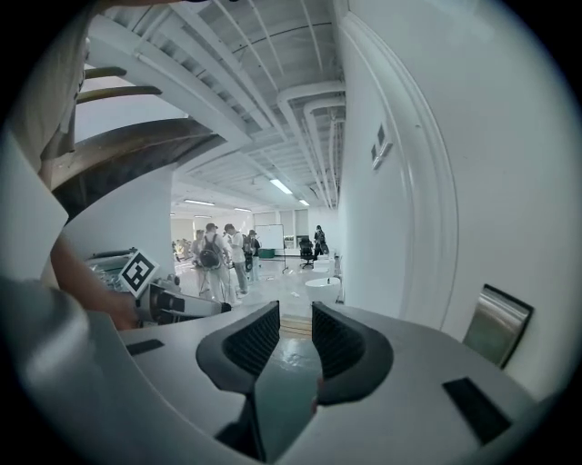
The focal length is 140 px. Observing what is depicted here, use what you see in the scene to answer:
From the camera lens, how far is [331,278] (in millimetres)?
2604

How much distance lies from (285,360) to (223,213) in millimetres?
4503

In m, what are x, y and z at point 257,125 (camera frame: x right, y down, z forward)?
(-0.440, -1.317, 1.358)

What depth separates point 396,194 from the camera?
317 millimetres

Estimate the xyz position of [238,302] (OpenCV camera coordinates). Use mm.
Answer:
(-1182, 1443, 2609)

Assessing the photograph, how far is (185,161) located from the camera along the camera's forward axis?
1.670m

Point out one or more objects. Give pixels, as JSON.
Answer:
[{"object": "lock plate", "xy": [498, 325]}]

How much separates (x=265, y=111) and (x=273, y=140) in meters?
0.523

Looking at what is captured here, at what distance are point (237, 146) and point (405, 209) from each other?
196.8 cm

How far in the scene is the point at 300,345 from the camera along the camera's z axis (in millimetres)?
1265

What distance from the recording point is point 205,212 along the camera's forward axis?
4.019 metres

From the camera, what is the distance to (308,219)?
14.790ft

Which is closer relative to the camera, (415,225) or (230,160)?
(415,225)

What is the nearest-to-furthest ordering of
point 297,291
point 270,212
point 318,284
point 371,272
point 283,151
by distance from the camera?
point 371,272, point 283,151, point 318,284, point 297,291, point 270,212

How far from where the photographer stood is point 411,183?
8.00 inches

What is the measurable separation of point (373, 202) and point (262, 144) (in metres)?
1.572

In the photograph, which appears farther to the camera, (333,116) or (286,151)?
(286,151)

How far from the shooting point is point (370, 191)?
1.902 ft
